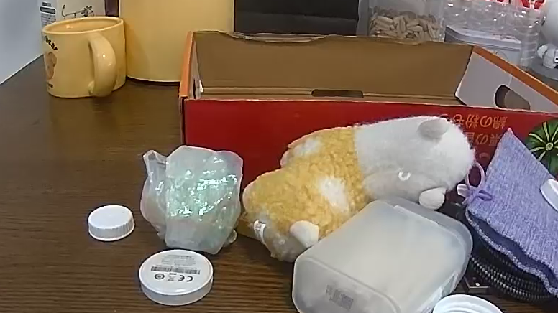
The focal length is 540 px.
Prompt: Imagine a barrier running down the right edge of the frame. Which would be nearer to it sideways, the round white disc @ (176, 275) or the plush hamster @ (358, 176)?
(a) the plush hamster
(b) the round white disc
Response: a

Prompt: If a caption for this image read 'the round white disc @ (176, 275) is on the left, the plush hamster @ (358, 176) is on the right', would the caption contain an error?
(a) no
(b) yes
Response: a

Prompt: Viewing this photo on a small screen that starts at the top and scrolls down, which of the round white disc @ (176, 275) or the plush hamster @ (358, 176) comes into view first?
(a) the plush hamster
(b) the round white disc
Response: a

